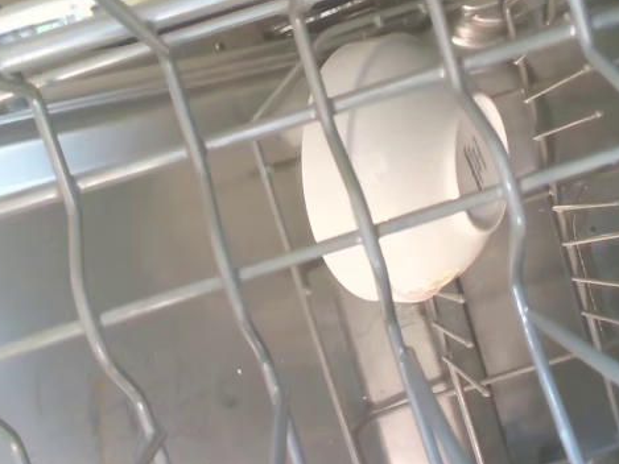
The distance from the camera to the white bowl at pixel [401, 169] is 0.396 metres.
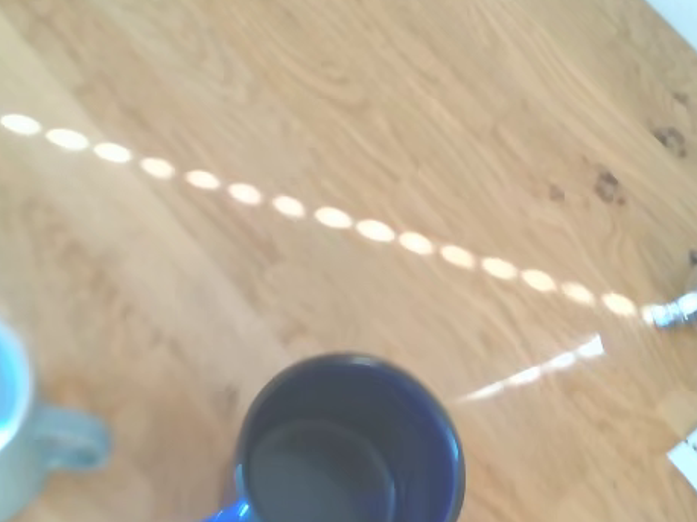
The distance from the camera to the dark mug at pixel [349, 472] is 0.468 metres.
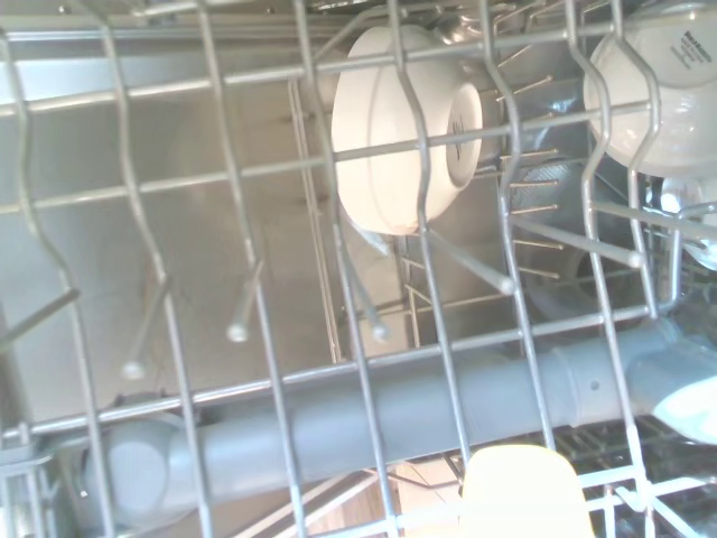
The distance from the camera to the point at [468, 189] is 0.620 metres.
